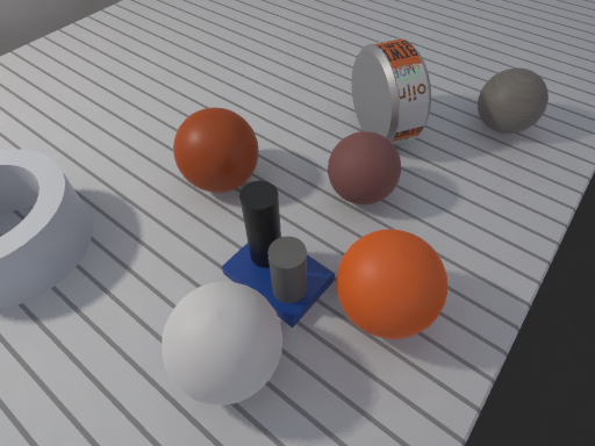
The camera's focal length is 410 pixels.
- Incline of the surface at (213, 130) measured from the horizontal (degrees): 23
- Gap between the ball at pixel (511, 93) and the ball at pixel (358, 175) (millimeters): 107
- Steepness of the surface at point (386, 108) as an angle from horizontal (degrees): 90
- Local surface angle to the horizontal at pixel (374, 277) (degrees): 35
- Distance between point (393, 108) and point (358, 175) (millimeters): 68
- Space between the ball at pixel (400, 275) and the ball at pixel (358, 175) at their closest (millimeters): 43
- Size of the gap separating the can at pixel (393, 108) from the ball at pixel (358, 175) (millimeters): 14
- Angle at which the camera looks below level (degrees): 52
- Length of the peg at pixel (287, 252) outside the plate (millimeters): 44
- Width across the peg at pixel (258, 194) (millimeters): 23
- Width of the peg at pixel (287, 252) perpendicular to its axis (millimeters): 23
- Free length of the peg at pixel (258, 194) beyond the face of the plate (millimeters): 64
